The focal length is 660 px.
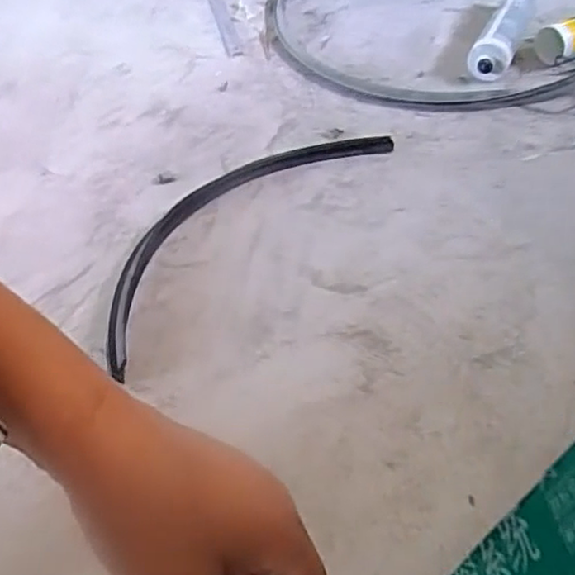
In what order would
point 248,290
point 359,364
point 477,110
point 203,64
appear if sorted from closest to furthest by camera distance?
point 359,364 → point 248,290 → point 477,110 → point 203,64

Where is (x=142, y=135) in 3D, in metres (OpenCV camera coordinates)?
(-0.168, -0.176, 0.761)

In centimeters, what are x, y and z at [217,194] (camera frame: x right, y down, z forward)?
(-7.2, -9.6, 67.6)

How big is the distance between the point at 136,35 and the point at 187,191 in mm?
369

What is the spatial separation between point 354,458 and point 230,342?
0.465 ft

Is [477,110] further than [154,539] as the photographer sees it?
Yes

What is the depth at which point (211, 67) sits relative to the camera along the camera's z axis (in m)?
0.86

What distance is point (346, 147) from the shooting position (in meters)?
0.72

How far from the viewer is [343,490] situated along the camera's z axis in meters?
0.46

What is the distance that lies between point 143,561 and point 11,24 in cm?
92.6

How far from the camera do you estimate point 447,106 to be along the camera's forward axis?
0.77 meters

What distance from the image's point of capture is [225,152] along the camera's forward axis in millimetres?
731

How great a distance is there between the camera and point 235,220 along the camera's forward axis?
656 millimetres

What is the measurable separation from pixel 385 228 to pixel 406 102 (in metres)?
0.22

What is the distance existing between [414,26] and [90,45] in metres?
0.45

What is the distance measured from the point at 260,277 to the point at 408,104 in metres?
0.32

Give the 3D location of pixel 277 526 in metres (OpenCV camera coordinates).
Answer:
(-0.004, 0.091, 0.254)

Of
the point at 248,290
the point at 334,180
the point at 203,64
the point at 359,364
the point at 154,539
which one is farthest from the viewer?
the point at 203,64

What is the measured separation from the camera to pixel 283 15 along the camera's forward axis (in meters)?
0.95

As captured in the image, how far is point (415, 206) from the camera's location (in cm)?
65.6

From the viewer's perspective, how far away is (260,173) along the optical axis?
703 mm

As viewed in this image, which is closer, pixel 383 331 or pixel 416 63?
pixel 383 331

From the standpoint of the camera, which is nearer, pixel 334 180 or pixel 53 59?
pixel 334 180
